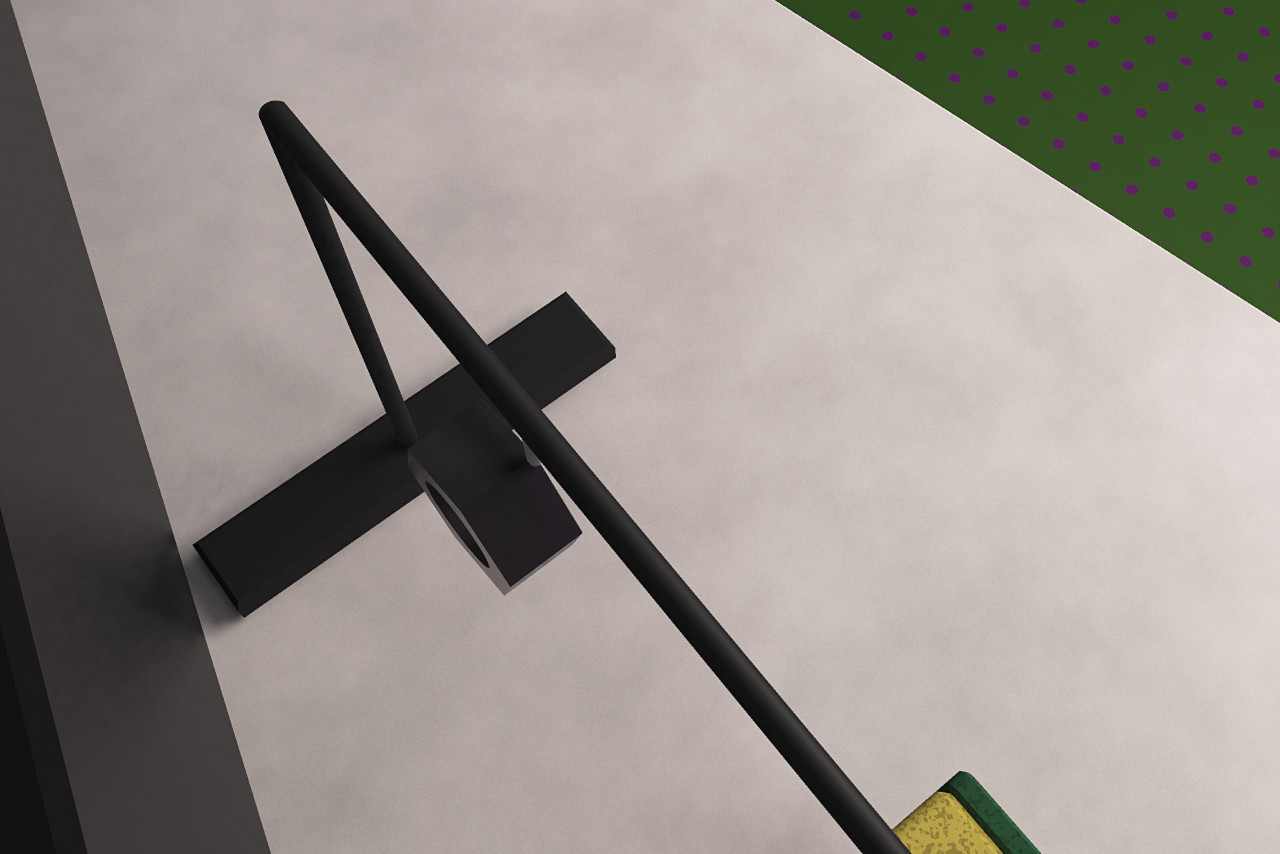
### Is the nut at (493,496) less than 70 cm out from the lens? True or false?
true

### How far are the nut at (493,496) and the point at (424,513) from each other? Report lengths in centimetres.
They're about 19 cm apart.

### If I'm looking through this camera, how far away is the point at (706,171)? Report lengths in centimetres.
I'd say 55 cm.

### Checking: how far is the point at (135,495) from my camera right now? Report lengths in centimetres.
Roughly 45 cm from the viewpoint.

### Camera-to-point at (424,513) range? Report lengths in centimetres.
The camera is 49 cm from the point at (424,513).

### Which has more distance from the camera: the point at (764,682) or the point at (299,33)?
The point at (299,33) is more distant.

